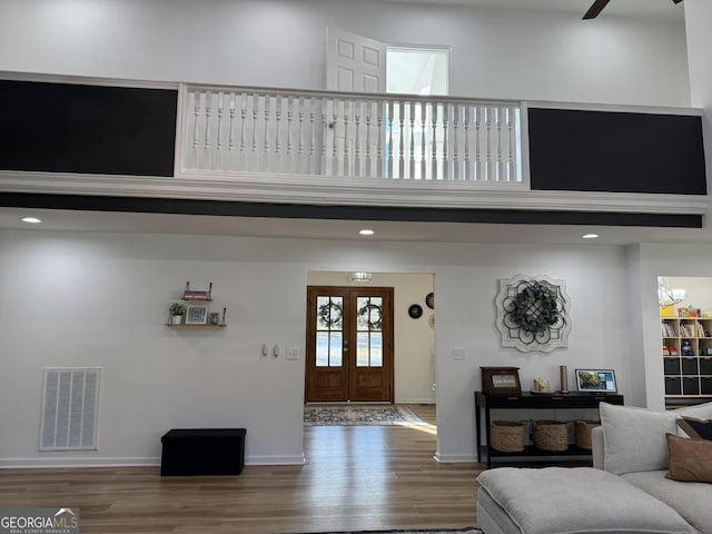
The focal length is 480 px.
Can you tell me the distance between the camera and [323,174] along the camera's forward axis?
418 cm

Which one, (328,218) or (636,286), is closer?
(328,218)

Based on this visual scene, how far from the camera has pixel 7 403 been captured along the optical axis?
4793mm

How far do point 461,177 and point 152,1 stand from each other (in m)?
4.25

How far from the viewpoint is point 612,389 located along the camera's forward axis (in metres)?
5.24

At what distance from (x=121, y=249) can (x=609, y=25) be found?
21.3 ft

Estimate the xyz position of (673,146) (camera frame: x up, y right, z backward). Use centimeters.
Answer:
(109, 286, -435)

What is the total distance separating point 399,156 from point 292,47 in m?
2.48

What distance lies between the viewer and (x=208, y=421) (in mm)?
4984

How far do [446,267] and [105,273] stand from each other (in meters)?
3.66

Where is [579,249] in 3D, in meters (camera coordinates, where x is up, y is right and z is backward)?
(0.20, 2.57, -5.55)

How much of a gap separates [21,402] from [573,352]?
19.1 feet

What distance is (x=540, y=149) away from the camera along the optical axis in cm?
427

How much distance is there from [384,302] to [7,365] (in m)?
5.97

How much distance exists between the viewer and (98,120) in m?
3.91

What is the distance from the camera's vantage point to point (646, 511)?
2490 millimetres

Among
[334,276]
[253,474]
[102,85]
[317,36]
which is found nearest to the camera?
[102,85]

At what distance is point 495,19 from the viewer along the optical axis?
6.03 m

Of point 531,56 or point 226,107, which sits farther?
point 531,56

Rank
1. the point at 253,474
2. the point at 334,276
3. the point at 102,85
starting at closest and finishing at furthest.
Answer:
the point at 102,85 → the point at 253,474 → the point at 334,276

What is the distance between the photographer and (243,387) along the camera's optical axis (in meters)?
5.06

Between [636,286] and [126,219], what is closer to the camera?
[126,219]

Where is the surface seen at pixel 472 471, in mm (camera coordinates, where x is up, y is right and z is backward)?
(-2040, 1162, -4816)
